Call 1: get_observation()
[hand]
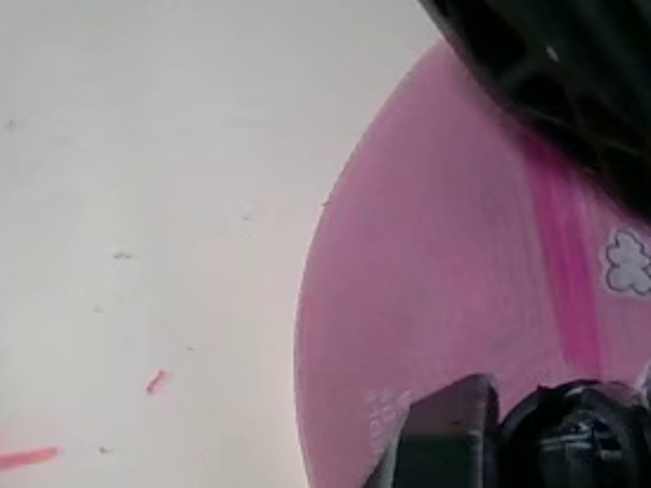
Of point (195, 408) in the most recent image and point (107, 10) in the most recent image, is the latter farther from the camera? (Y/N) Y
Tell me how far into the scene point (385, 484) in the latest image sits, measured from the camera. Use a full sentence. The camera is separated from point (385, 484) in the latest image by 7.5 centimeters.
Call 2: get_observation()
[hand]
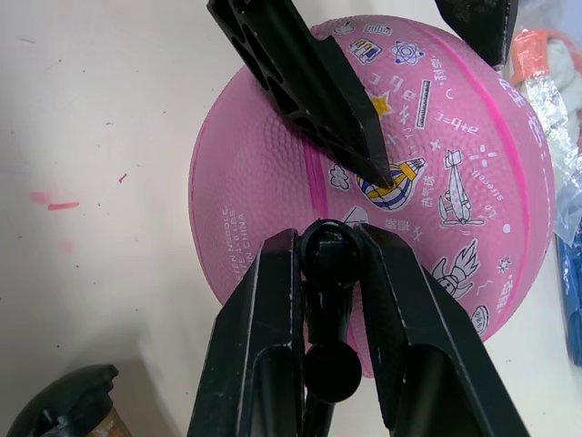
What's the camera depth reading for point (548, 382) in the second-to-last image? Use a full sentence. In camera coordinates, point (548, 382) in the second-to-last image has a depth of 12.1 centimeters.
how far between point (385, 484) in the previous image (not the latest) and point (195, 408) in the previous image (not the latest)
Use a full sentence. The vector from point (385, 484) in the previous image (not the latest) to point (195, 408) in the previous image (not the latest) has a length of 16.6 centimeters.
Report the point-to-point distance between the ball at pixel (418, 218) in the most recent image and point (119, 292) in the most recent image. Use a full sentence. Point (119, 292) in the most recent image lies at a distance from the ball at pixel (418, 218) in the most recent image of about 16.9 centimeters.
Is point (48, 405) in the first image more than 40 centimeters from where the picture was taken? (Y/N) N
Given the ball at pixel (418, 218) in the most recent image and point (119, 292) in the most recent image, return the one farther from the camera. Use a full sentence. Of the ball at pixel (418, 218) in the most recent image and point (119, 292) in the most recent image, the camera is farther from point (119, 292) in the most recent image.
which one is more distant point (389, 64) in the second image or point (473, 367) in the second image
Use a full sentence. Measured from the camera, the farther of point (389, 64) in the second image and point (473, 367) in the second image is point (389, 64) in the second image.
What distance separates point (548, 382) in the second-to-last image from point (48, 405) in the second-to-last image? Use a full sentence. The segment joining point (548, 382) in the second-to-last image and point (48, 405) in the second-to-last image has a length of 14.4 centimeters.
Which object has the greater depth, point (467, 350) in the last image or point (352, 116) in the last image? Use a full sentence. Ranking point (467, 350) in the last image and point (352, 116) in the last image by depth, the farther comes out as point (352, 116) in the last image.
